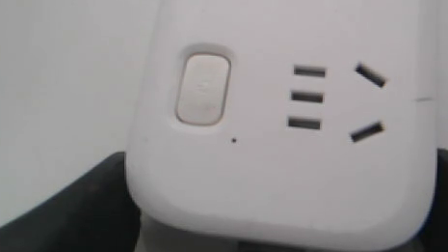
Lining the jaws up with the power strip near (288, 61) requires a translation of 1 mm right and 41 mm up.
